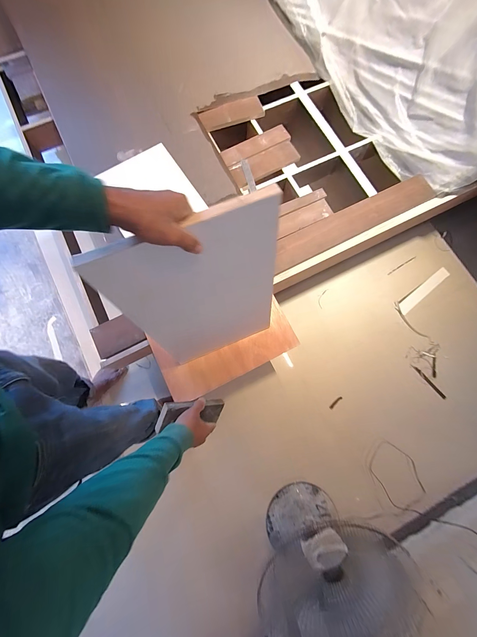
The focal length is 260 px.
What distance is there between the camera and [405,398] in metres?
1.171

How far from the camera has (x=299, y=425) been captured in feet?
3.776

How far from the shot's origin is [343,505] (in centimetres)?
103.4

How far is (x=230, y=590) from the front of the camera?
1086 millimetres

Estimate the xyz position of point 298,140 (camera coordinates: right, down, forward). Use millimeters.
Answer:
(286, -839, 1205)

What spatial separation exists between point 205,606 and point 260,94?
2230 mm

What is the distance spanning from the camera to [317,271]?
1.036 m

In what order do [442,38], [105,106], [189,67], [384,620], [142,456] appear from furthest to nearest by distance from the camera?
[105,106] → [189,67] → [442,38] → [384,620] → [142,456]

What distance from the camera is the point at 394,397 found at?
117.5 centimetres

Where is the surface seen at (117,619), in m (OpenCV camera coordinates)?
(-0.553, 1.377, 1.168)

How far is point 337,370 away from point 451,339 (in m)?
0.572

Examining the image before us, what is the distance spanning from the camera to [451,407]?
1.139 meters

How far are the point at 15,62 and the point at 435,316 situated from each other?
2.297m

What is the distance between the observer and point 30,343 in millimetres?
1179

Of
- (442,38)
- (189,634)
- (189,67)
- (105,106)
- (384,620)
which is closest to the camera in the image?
(384,620)

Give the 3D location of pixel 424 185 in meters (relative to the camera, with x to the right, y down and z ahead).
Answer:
(0.755, -0.541, 1.038)

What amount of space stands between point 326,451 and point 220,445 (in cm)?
47.0

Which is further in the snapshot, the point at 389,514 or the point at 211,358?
the point at 389,514

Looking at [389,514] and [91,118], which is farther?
[91,118]

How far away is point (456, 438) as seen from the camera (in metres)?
1.096

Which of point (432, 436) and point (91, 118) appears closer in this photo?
point (432, 436)

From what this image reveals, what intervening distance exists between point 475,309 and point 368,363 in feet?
1.912

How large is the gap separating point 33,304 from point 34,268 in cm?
18.9
